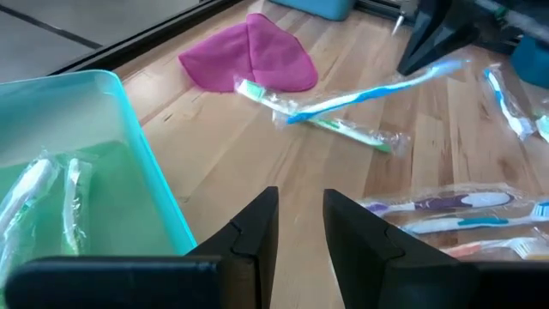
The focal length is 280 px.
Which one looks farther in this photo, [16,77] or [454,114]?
[16,77]

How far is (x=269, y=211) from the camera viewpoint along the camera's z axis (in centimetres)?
8.4

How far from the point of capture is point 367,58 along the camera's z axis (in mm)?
464

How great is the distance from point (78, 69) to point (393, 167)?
1.167ft

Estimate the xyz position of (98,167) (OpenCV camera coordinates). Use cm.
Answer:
(-15.2, 0.9, 23.5)

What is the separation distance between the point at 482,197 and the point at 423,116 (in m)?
0.136

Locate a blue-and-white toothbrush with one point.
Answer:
[377, 93]

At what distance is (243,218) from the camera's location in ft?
0.258

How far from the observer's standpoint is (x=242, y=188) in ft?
0.801

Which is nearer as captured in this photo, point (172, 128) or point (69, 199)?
point (69, 199)

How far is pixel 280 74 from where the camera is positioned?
0.381m

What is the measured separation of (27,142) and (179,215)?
17.4 cm

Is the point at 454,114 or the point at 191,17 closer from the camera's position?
the point at 454,114

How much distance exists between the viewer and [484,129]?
0.368m

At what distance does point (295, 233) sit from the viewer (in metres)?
0.221

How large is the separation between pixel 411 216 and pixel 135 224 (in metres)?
0.230

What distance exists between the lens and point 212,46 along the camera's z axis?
1.223ft

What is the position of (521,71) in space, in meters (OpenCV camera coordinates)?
(0.450, -0.156, 0.502)
